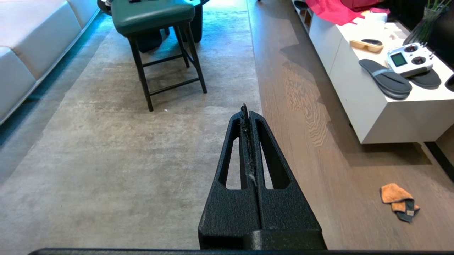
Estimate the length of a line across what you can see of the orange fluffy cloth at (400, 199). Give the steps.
True size ≈ 10.8 cm
Opposite edges: (391, 209), (408, 192)
Apparent size = sqrt((408 - 391)^2 + (209 - 192)^2) = 24 px
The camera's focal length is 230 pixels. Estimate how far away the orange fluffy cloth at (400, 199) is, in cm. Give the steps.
Distance = focal length * true size / apparent size = 230 * 10.8 / 24 = 103.5 cm
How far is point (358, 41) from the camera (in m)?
1.198
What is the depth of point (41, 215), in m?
1.125
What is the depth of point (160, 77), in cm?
180.7
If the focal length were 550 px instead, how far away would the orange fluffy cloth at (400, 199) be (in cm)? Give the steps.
Distance = focal length * true size / apparent size = 550 * 10.8 / 24 = 247.5 cm
